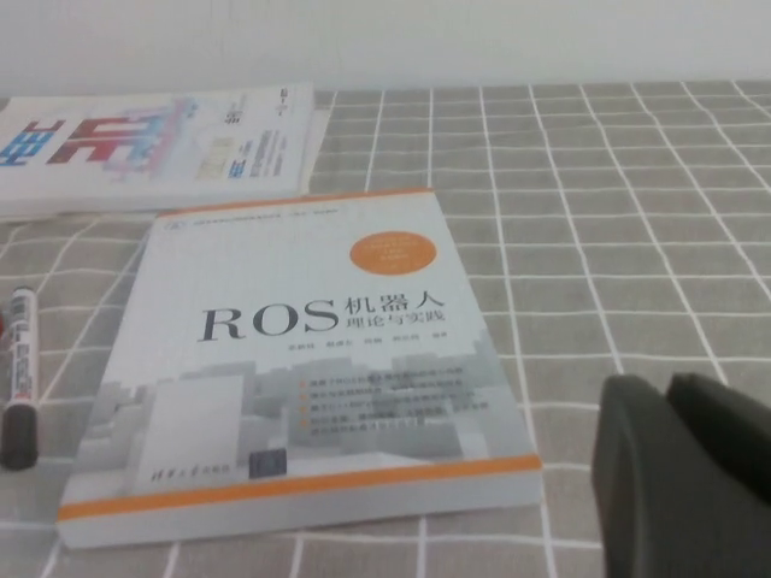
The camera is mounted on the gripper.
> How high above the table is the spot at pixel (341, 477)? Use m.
0.022
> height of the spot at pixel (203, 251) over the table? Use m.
0.021
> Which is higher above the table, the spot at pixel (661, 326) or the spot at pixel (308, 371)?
spot at pixel (308, 371)
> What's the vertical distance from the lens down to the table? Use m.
0.240
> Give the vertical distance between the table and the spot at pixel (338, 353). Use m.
0.022
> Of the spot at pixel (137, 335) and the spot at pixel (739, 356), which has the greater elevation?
spot at pixel (137, 335)
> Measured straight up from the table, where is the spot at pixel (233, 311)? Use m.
0.021
